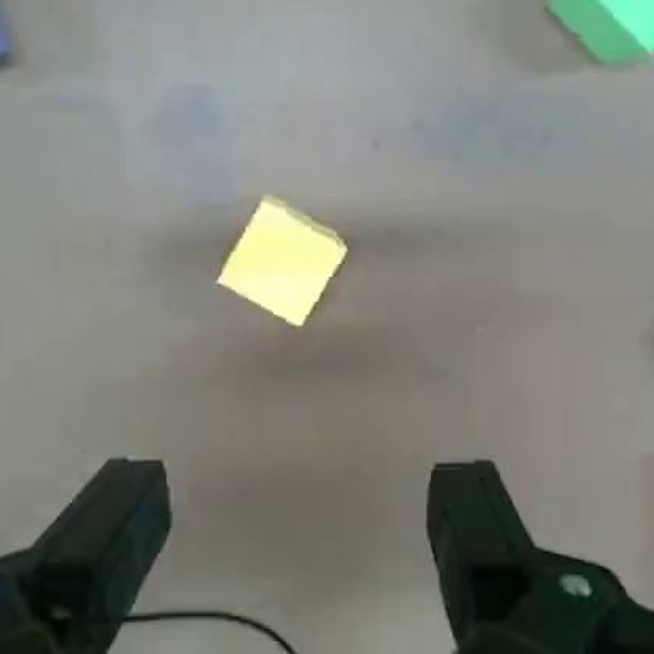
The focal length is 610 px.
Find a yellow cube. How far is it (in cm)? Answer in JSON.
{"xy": [285, 257], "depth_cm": 38.2}
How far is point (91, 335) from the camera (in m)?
0.445
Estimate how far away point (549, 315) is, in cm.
47.5
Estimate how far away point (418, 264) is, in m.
0.456
